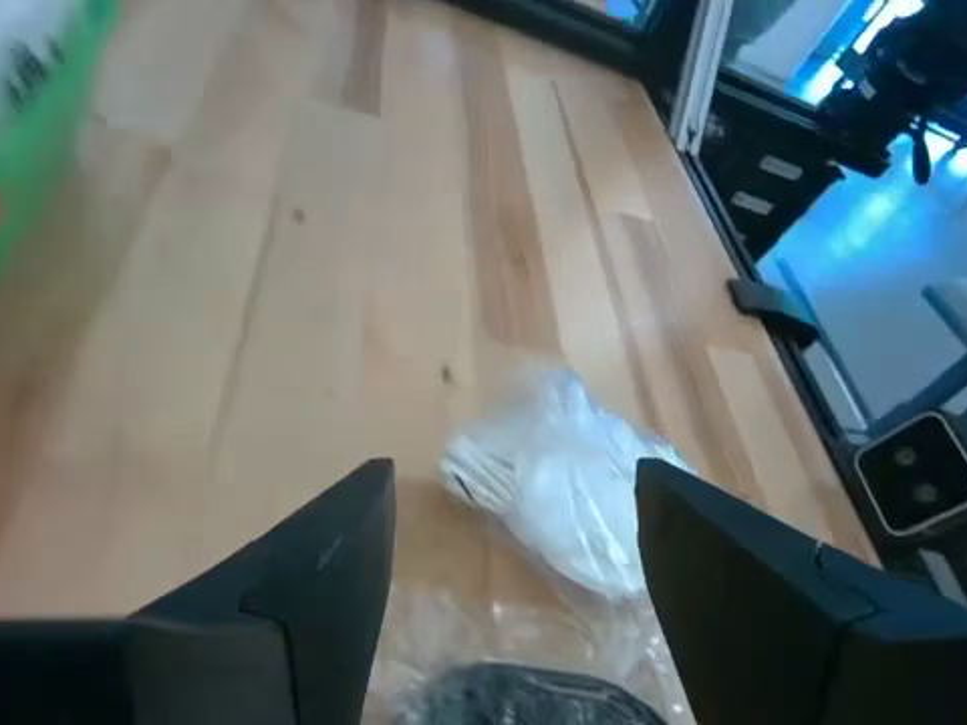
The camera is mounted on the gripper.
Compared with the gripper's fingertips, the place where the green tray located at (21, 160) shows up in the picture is higher.
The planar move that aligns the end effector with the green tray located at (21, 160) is 125 mm to the left and 49 mm up.
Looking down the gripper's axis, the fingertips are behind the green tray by 78 mm.
